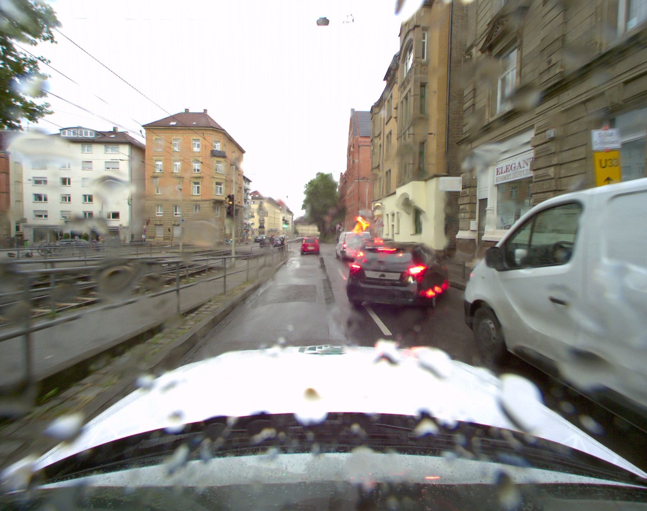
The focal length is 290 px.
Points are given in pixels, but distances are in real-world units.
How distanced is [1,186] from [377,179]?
202 feet

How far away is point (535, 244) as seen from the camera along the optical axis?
8.73 ft

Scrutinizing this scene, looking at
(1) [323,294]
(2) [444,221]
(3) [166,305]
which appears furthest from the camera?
(2) [444,221]

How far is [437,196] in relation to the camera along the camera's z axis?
1615 centimetres

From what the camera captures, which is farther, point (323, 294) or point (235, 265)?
point (235, 265)

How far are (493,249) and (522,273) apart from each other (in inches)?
16.9

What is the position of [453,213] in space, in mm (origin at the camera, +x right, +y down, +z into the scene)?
(7283, -2312, 16236)

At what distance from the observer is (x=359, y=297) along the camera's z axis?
6007mm

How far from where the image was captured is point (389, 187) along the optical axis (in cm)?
2668

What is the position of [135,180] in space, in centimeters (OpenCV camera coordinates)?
(-3286, -1305, 4925)

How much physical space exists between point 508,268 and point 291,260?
16.7 m

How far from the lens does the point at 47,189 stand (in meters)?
46.9

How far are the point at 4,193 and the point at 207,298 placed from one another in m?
66.1

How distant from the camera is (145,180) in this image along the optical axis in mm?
47109

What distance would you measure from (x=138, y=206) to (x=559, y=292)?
60.0 m

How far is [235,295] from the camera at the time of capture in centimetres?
671

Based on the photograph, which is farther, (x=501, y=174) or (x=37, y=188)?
(x=37, y=188)

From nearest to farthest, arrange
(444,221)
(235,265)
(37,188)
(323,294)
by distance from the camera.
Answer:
(323,294) < (235,265) < (444,221) < (37,188)

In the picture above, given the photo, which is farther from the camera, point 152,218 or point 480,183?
point 152,218

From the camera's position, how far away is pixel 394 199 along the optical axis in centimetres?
2450

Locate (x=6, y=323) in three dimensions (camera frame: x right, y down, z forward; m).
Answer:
(-5.47, 1.15, 4.97)

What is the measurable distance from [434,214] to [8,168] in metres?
67.7

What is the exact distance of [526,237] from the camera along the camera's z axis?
9.64 ft
